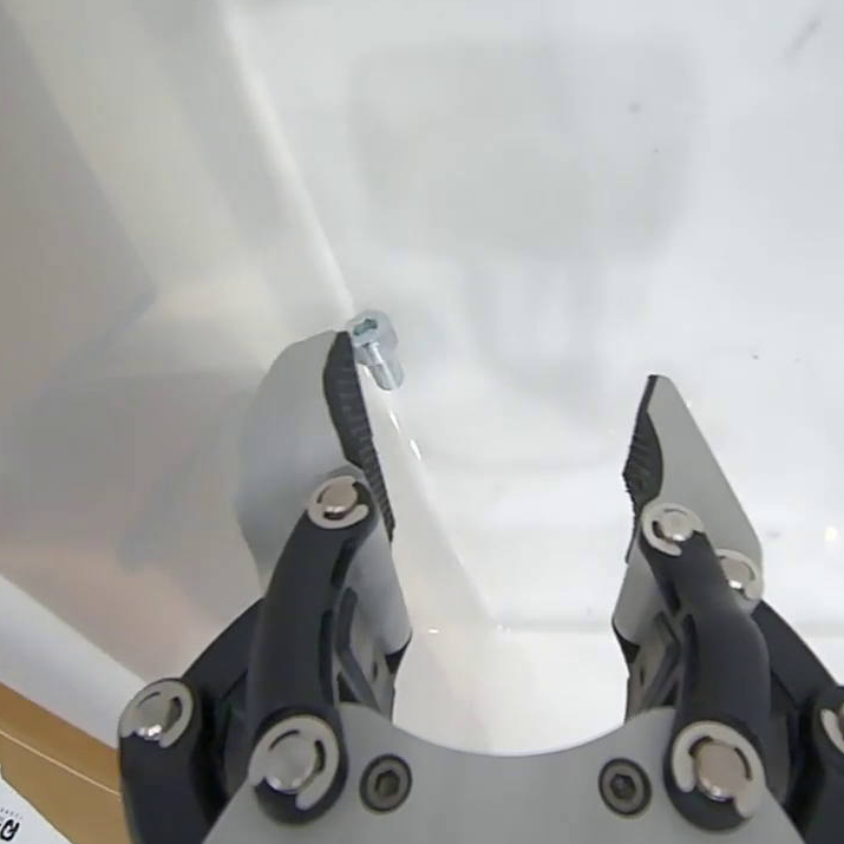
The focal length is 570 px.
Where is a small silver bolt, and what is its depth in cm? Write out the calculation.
Position in the image: (372, 333)
Opposite edges: (363, 311), (392, 390)
Size in the image = sqrt((392 - 363)^2 + (390 - 311)^2) = 84 px
Real size ≈ 2.3 cm
Depth = focal length * real size / size in the image = 570 * 2.3 / 84 = 15.6 cm
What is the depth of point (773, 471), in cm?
16.3
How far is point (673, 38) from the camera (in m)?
0.098
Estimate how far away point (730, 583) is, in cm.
8.3
